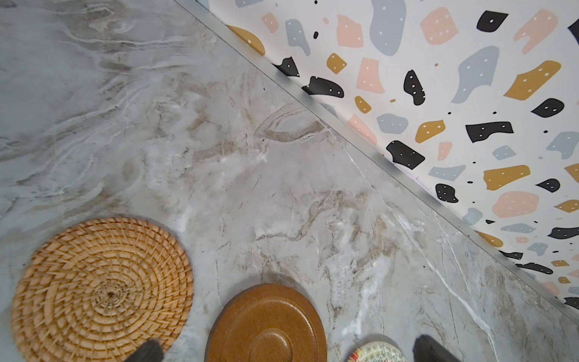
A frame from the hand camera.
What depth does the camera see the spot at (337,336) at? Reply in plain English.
The spot at (337,336) appears at a camera distance of 0.245 m.
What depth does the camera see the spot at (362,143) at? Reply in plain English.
The spot at (362,143) appears at a camera distance of 0.365 m.
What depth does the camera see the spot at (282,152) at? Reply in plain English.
The spot at (282,152) appears at a camera distance of 0.287 m.
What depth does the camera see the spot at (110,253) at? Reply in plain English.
The spot at (110,253) appears at a camera distance of 0.180 m.
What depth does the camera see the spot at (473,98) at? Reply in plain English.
The spot at (473,98) appears at a camera distance of 0.294 m.
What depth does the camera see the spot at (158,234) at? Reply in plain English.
The spot at (158,234) appears at a camera distance of 0.199 m.
